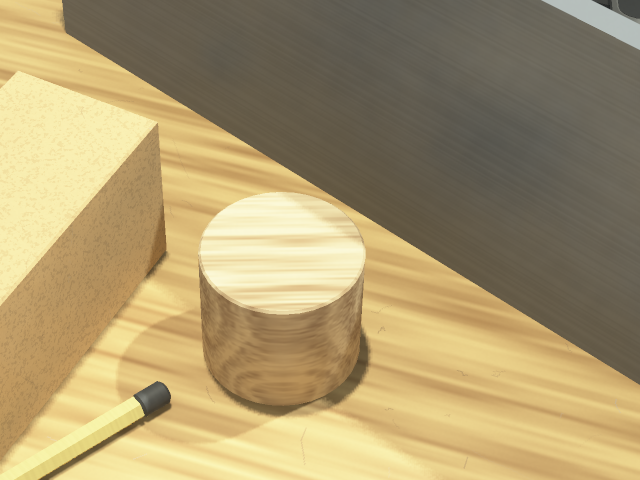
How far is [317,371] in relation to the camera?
0.472 metres

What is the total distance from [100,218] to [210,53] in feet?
0.322

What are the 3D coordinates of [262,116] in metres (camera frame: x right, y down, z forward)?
(-0.020, -0.042, 0.543)

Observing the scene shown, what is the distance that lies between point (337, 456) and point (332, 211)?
2.87 inches

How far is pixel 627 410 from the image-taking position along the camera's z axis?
1.581ft

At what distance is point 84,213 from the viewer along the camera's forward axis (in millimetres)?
457

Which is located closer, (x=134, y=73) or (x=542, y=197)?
(x=542, y=197)

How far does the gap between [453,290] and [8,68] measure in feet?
0.623

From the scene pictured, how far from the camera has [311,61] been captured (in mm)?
508

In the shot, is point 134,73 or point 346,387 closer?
point 346,387

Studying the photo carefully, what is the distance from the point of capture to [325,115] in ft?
1.702

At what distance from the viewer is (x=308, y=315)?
451mm

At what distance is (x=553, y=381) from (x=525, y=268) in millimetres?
36

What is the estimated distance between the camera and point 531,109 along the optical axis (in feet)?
1.483

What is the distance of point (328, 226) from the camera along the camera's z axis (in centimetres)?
47.2

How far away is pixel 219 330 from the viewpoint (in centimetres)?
46.6

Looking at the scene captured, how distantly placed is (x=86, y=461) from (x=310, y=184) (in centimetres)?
13.4

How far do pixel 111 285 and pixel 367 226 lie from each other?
3.63 inches

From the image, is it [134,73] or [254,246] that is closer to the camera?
[254,246]

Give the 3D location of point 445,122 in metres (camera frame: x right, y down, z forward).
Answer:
(0.038, -0.036, 0.480)

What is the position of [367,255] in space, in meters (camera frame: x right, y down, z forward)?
(0.016, 0.005, 0.524)
